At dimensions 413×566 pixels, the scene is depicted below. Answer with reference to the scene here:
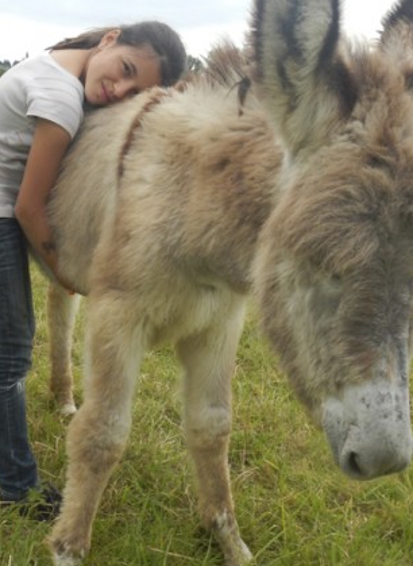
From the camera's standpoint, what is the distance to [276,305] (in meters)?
1.85

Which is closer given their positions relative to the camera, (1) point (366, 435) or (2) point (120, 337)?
(1) point (366, 435)

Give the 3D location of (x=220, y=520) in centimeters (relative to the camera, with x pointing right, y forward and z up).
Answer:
(6, 266, -101)

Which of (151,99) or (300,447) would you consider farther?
(300,447)

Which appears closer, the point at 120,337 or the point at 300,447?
the point at 120,337

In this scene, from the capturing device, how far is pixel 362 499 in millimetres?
2972

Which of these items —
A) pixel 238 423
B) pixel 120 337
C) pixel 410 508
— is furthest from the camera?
pixel 238 423

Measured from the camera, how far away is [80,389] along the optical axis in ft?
13.2

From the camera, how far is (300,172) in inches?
70.7

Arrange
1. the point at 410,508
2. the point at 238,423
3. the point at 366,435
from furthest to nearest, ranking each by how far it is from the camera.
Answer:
the point at 238,423 > the point at 410,508 > the point at 366,435

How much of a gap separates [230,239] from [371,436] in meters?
0.79

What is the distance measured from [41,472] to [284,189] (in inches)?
79.4

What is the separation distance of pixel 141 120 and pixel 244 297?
33.5 inches

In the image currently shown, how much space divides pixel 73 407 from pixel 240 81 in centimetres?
230

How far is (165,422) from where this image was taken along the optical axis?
3551 mm

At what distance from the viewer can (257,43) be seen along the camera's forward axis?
173 centimetres

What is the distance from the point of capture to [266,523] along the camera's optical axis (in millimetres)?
2803

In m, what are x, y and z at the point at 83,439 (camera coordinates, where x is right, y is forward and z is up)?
(-0.47, 2.38, -0.60)

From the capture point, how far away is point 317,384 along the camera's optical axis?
5.78 ft

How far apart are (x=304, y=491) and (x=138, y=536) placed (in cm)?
86

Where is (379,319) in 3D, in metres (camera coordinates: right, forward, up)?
(0.46, 1.62, -0.10)

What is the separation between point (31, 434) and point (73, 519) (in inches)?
41.4

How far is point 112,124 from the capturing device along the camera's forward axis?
263 centimetres
